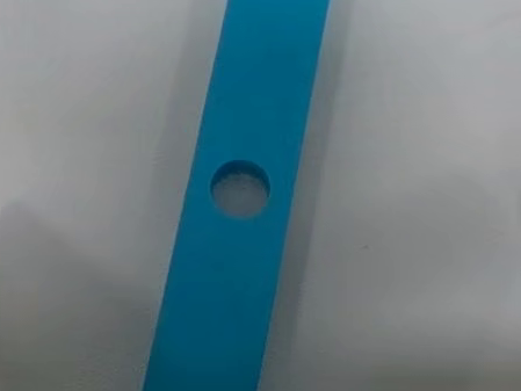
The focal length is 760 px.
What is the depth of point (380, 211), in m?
0.140
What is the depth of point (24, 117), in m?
0.145
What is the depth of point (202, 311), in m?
0.127
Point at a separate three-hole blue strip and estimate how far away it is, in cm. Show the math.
Position in the image: (199, 359)
Edges: (182, 208), (286, 230)
Size in the image = √((286 − 182)² + (230 − 208)²) = 106 px
Actual size ≈ 1.8 cm
Distance = focal length × actual size / size in the image = 760 × 1.8 / 106 = 12.9 cm
